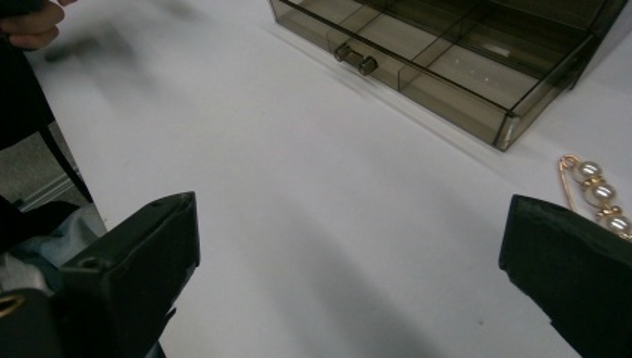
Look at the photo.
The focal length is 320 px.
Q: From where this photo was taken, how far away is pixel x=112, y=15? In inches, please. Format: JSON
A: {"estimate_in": 14.7}
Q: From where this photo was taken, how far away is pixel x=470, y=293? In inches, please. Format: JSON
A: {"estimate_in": 5.9}
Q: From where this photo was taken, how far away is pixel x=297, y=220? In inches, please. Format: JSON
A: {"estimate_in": 7.4}
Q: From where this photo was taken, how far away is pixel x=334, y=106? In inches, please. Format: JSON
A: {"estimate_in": 9.1}
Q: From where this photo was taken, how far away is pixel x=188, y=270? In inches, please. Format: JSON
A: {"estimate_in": 3.0}
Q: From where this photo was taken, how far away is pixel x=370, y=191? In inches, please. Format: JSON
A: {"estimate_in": 7.4}
